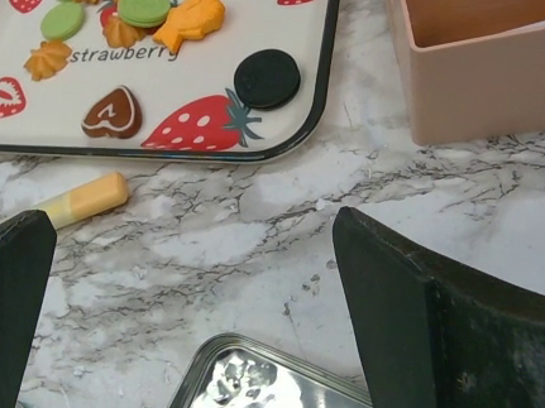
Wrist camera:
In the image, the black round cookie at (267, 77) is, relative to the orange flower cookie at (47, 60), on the right.
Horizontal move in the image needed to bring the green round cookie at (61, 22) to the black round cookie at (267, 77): right.
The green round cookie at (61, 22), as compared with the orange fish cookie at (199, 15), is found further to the left in the image.
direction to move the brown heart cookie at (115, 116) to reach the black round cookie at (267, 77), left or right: right
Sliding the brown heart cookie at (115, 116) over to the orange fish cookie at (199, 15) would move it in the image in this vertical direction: up.
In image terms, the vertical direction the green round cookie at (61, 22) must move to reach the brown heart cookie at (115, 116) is down.
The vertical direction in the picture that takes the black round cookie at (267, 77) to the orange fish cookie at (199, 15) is up.
